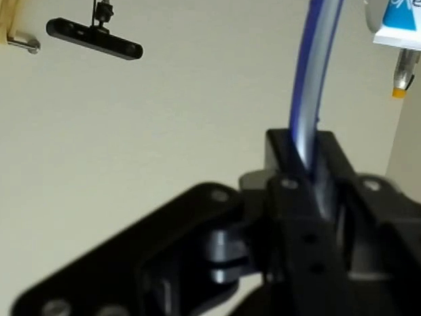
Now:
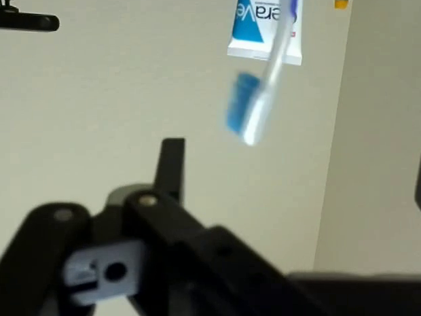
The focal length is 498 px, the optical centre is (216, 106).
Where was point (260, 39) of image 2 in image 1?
[413, 27]
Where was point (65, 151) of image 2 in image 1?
[96, 202]
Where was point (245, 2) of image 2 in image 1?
out of view
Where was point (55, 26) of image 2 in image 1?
[138, 55]
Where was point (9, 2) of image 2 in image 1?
[102, 23]
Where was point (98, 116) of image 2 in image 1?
[135, 172]
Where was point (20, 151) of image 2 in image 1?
[50, 196]
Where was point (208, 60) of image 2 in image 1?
[255, 132]
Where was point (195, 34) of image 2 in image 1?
[246, 105]
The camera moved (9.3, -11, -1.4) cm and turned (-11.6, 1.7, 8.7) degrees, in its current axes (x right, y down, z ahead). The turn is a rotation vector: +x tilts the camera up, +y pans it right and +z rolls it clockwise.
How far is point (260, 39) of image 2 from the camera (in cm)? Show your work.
Match in image 1: (413, 27)
Lens distortion: small
Corrected for the turn = (413, 27) rotated by (11.6, -1.7, -8.7) degrees = (385, -109)
Parallax in y = -109 − 39 = -148 px
Pixels from centre = -109 − 106 = -215 px
Depth = (focal length × move down − pixels from centre × move ahead) ÷ parallax = (498 × (-11) − (-215) × (-1.4)) ÷ (-148) = (-5478 − 301) ÷ (-148) = -5779 ÷ (-148) = 39.0 cm
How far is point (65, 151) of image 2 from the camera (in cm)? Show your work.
Match in image 1: (96, 202)
Lens distortion: small
Corrected for the turn = (96, 202) rotated by (11.6, -1.7, -8.7) degrees = (91, 119)
Parallax in y = 119 − 151 = -32 px
Pixels from centre = 119 − 106 = 13 px
Depth = (focal length × move down − pixels from centre × move ahead) ÷ parallax = (498 × (-11) − 13 × (-1.4)) ÷ (-32) = (-5478 − (-18.2)) ÷ (-32) = -5459.8 ÷ (-32) = 170.6 cm
